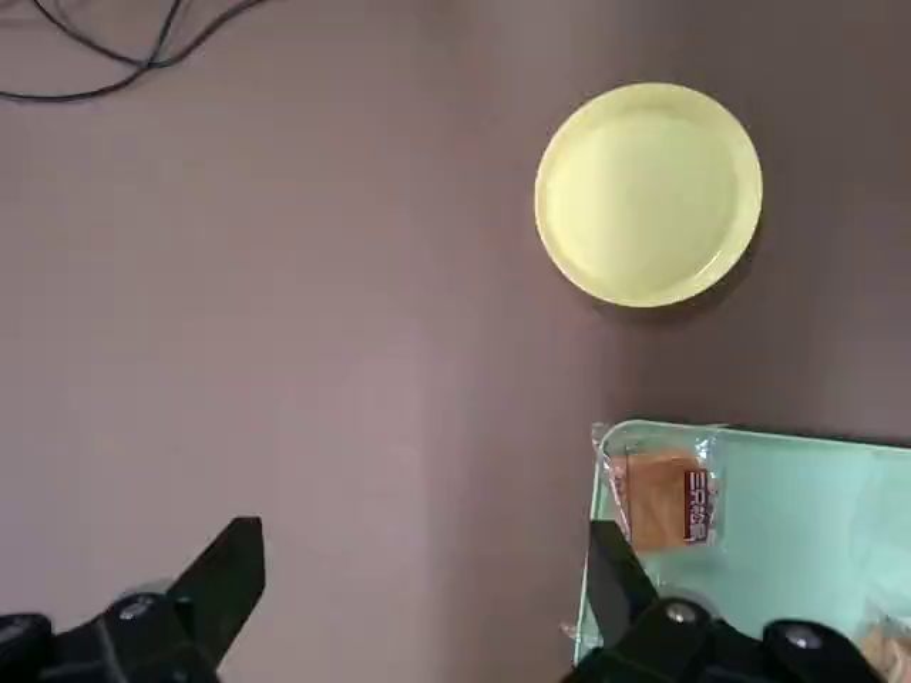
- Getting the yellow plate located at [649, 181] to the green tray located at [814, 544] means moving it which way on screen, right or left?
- right
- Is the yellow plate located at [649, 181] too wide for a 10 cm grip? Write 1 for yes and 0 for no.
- 1
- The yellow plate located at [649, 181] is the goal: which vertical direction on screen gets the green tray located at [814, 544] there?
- up
